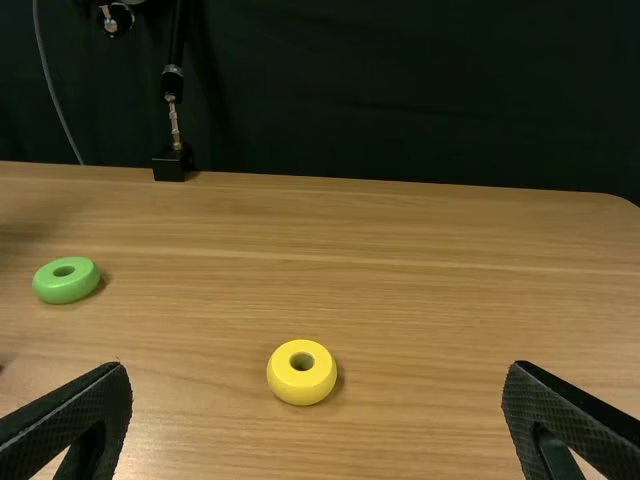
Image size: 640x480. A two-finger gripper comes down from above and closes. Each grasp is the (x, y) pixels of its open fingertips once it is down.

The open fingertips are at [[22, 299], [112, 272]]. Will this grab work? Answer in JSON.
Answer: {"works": true}

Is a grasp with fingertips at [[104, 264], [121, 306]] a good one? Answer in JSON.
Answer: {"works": false, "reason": "slips"}

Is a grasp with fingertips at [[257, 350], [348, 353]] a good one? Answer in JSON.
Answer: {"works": false, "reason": "slips"}

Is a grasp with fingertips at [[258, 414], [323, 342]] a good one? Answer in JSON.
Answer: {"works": true}

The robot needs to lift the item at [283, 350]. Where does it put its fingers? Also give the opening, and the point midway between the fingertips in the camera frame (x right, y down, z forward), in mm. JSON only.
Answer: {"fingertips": [[252, 377], [351, 381]], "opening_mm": 70, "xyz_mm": [-8, 99, 277]}

